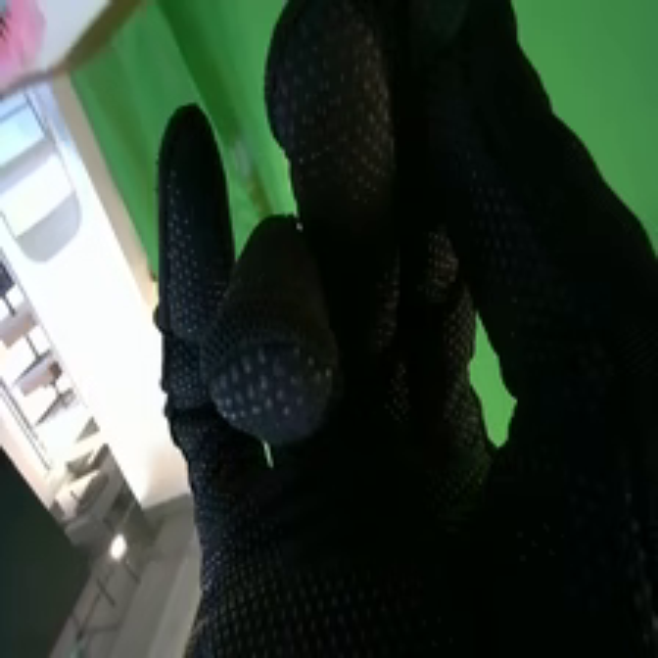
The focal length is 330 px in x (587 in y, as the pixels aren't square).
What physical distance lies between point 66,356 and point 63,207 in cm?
111.8

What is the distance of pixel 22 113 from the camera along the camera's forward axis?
2.660 meters

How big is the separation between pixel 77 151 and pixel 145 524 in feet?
8.672

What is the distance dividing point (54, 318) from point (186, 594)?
2.021 metres

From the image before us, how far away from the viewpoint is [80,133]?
9.114ft

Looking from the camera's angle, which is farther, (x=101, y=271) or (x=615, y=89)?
(x=101, y=271)

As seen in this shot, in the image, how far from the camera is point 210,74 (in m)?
0.794

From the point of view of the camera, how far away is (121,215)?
3.047 metres

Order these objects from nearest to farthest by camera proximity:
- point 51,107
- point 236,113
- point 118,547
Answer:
point 236,113, point 51,107, point 118,547

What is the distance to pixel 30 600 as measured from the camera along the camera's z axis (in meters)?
0.649

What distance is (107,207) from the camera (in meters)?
2.932

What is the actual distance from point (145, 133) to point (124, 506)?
183.95 inches

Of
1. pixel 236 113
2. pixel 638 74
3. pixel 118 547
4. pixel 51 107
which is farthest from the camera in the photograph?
pixel 118 547

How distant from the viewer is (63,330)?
3286 millimetres

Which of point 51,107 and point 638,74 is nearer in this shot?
point 638,74

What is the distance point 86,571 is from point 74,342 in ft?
10.819

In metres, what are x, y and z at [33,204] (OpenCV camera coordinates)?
(-2.304, -0.530, 2.540)

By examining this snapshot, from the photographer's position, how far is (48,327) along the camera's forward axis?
129.55 inches

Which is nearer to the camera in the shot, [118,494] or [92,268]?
[92,268]

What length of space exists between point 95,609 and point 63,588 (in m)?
4.089

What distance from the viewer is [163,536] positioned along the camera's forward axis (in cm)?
388.3

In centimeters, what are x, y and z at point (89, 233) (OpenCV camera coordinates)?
(-218.1, -46.8, 295.5)

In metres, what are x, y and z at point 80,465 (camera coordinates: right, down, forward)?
(-4.201, 1.311, 5.490)
